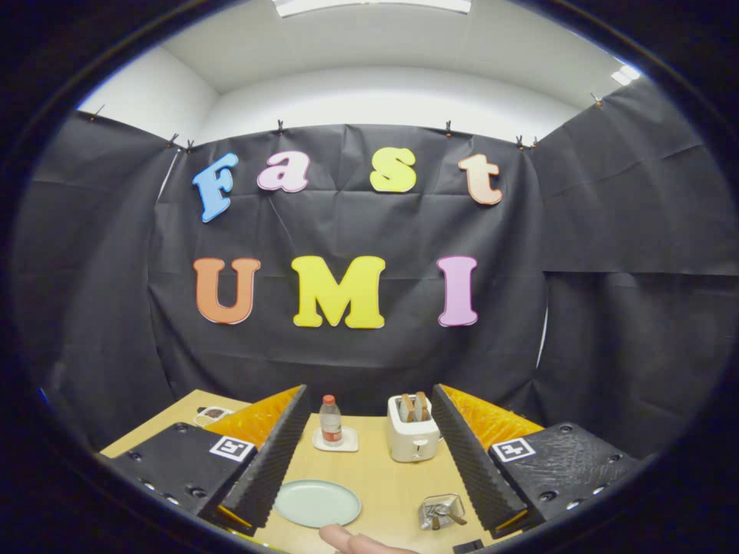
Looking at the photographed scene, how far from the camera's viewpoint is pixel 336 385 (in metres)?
0.885

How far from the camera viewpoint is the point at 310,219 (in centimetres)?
94.9

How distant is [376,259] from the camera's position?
0.945 meters

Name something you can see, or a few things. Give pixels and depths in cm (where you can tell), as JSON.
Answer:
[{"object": "table", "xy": [384, 476]}, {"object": "plate", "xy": [317, 503]}, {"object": "small bottle", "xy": [330, 420], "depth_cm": 56.4}, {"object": "wire cutlery holder", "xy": [441, 512]}, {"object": "toaster", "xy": [412, 431], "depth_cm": 48.1}]

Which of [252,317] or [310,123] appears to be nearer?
[252,317]

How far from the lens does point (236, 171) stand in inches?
37.87

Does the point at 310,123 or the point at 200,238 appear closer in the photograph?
the point at 200,238

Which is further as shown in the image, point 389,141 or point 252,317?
point 389,141

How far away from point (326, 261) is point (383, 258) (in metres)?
0.218

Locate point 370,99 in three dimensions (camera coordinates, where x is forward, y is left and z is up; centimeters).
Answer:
(103.5, 0.3, 114.2)

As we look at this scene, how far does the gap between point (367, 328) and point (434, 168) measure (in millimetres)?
833

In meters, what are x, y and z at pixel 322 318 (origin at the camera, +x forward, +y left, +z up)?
(0.924, 0.181, -0.183)

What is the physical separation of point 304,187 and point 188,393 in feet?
4.079

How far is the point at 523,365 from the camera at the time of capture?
0.829m

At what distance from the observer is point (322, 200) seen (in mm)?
957

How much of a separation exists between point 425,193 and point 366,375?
880 millimetres

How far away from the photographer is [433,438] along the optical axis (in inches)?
18.37

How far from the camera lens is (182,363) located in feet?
2.754
